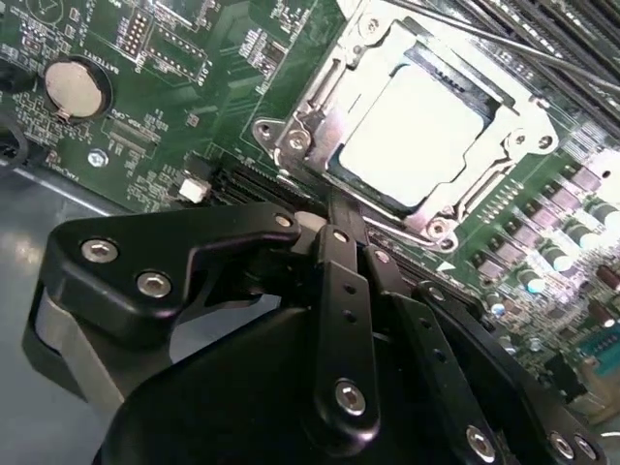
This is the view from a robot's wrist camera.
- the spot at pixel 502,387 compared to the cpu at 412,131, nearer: The spot at pixel 502,387
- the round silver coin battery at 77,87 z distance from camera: 5.4 inches
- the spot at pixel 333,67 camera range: 5.3 inches
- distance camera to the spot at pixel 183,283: 2.9 inches
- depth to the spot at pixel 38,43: 5.4 inches
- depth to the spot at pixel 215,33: 5.3 inches
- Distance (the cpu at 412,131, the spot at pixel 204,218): 3.4 inches
